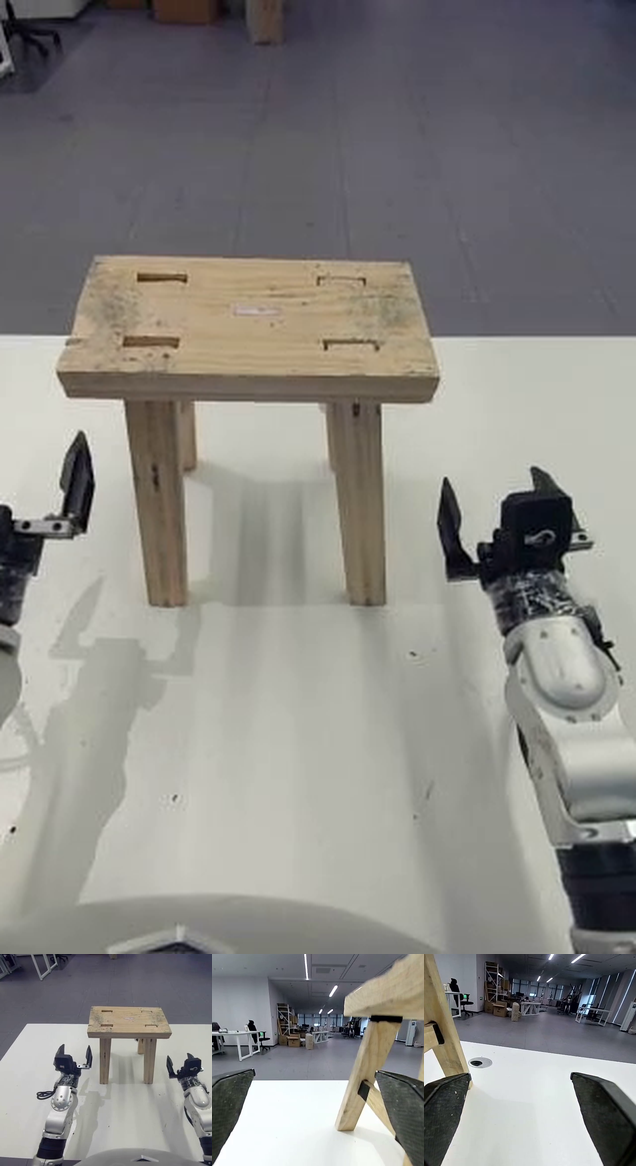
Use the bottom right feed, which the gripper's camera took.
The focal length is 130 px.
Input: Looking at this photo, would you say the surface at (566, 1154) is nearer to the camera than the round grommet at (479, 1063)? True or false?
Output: true
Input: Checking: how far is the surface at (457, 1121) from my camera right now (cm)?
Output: roughly 7.6 centimeters
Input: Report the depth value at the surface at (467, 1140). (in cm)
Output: roughly 15.5 centimeters
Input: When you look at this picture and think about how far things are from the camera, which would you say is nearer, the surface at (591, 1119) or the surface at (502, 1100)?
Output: the surface at (591, 1119)
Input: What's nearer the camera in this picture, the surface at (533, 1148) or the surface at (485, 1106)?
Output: the surface at (533, 1148)
